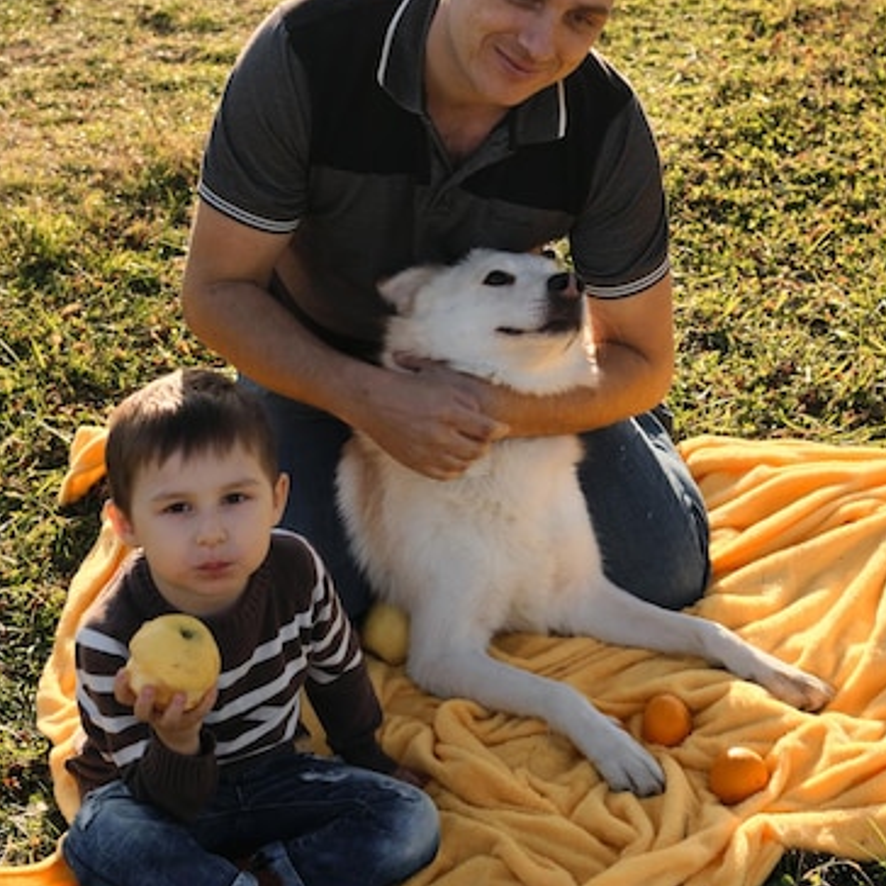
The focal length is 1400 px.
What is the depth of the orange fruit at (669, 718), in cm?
310.0
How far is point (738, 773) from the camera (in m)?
2.907
